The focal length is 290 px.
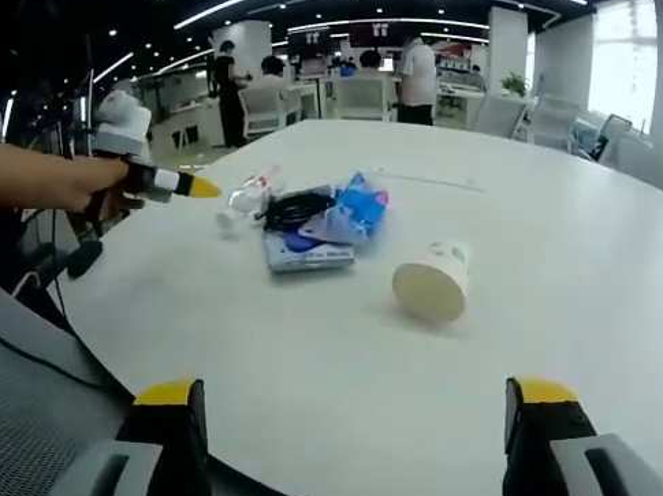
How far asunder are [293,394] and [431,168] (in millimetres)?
571

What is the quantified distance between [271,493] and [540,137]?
8.846ft

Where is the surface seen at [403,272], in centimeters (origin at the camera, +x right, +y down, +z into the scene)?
(6.9, 2.3, 26.9)

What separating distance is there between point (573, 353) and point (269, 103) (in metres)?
3.263

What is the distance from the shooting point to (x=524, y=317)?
0.848ft

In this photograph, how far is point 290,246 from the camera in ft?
1.275

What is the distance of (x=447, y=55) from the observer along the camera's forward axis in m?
4.611

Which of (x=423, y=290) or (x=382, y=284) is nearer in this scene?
(x=423, y=290)

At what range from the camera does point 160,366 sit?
0.803 feet

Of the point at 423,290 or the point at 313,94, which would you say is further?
the point at 313,94

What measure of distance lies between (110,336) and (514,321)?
481 millimetres

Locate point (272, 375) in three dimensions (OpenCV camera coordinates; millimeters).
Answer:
(-54, 114, 239)

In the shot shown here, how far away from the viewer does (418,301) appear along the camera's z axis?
0.271 metres

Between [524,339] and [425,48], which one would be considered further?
[425,48]

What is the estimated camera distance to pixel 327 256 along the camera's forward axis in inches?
13.87

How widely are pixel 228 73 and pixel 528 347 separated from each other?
13.079ft

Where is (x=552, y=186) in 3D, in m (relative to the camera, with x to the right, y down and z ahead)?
(0.533, -0.157, 0.541)

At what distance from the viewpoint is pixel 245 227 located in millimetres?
460

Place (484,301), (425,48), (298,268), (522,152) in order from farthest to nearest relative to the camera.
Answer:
1. (425,48)
2. (522,152)
3. (298,268)
4. (484,301)

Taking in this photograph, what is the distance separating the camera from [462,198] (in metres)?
0.492

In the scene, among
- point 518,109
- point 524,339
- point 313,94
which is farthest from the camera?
point 313,94

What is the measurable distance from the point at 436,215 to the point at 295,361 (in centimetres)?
32.6

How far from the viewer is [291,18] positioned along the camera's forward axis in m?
4.749
